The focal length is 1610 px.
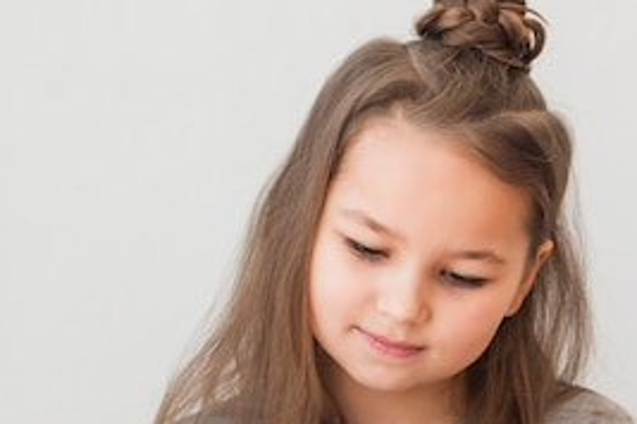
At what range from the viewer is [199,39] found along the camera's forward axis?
189 centimetres

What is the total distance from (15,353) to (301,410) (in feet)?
2.24

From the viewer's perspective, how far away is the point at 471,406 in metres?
1.37

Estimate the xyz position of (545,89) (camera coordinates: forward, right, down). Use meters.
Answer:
(1.94, 0.27, -0.15)

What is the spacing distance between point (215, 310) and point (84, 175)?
0.24 m

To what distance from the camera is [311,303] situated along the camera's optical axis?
129cm

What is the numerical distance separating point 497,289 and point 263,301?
0.21m

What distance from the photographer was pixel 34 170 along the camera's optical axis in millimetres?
1891

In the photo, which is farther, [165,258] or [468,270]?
[165,258]

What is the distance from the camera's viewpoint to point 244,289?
53.9 inches

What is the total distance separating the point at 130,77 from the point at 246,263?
568 millimetres

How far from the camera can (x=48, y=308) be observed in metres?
1.90

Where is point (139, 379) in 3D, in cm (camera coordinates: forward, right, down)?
(191, -21, 20)

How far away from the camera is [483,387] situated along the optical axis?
1.38 meters

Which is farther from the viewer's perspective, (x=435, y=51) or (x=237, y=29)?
(x=237, y=29)

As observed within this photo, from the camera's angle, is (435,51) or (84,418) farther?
(84,418)

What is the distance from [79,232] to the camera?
189 cm

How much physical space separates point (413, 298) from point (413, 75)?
205mm

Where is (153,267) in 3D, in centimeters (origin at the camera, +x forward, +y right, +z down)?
(190, -19, 7)

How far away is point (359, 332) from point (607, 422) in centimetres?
29

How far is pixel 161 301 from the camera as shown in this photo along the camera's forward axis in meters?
1.90
